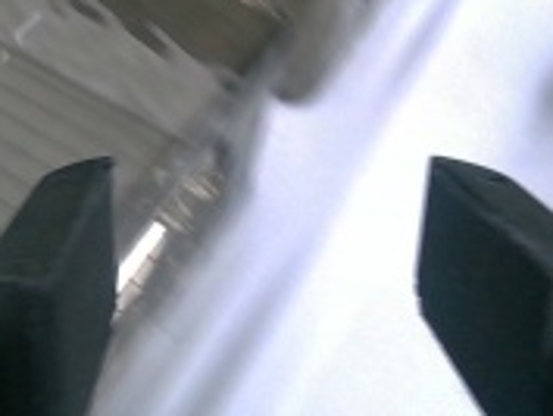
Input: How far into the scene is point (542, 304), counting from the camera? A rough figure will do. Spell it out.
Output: eight centimetres
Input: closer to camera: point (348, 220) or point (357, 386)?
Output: point (357, 386)
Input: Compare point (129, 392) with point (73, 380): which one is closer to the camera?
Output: point (73, 380)
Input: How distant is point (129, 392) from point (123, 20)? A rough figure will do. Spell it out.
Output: twelve centimetres
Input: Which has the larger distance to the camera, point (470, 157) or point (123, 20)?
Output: point (470, 157)
